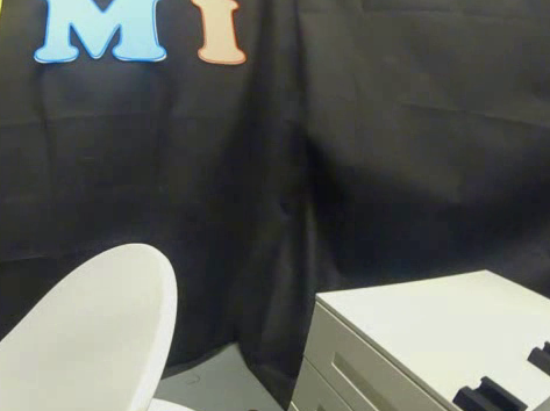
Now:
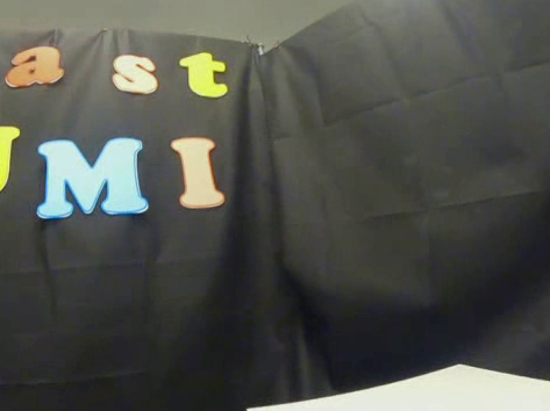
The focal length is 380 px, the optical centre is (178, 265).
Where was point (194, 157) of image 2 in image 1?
[216, 14]
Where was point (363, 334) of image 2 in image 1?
[381, 221]
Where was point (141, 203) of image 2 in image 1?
[158, 51]
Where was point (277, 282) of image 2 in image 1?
[290, 154]
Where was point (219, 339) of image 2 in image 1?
[226, 208]
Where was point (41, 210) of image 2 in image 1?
[39, 54]
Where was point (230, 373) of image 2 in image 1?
[233, 244]
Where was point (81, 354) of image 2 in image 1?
[80, 222]
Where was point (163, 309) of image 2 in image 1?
[172, 171]
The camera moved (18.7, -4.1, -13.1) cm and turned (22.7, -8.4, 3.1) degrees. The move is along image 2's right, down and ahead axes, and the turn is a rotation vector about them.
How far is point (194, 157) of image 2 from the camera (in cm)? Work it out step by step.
Same point in image 1: (216, 14)
Lens distortion: too large to triangulate
Depth ≈ 137.1 cm
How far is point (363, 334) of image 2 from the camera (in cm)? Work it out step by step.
Same point in image 1: (381, 221)
Lens distortion: too large to triangulate
Depth ≈ 101.0 cm
